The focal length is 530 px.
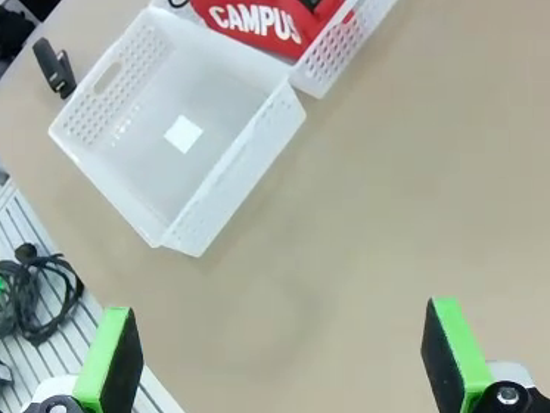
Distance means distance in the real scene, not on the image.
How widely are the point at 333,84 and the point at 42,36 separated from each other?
0.67 m

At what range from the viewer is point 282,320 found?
49.0 cm

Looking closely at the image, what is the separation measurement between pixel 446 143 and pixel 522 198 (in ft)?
0.30

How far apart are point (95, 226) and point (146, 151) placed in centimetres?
11.7

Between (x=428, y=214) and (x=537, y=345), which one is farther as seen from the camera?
(x=428, y=214)

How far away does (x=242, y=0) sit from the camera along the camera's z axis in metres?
0.58

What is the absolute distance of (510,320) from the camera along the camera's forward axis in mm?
396

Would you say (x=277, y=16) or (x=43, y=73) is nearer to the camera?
(x=277, y=16)

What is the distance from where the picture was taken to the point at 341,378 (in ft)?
1.46

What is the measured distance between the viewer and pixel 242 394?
0.48 m

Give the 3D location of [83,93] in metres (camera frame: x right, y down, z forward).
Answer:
(-0.253, -0.146, 0.665)

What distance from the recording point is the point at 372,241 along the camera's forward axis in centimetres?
47.9

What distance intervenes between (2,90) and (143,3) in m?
0.36

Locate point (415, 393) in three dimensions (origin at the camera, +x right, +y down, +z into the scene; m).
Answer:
(0.113, 0.153, 0.411)

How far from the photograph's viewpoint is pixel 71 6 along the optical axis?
36.75 inches

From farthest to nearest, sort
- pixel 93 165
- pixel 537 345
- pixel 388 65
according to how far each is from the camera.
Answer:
pixel 93 165 → pixel 388 65 → pixel 537 345

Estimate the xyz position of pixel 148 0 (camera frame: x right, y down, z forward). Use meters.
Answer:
(-0.207, -0.331, 0.810)

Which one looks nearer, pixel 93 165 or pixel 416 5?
pixel 416 5

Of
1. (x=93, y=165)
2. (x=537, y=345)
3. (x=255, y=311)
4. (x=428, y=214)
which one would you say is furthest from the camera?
(x=93, y=165)

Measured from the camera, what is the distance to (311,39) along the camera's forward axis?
1.791ft

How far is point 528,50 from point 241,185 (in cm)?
32.0

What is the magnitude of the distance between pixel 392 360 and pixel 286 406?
0.339ft

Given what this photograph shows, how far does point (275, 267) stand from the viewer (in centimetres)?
51.7
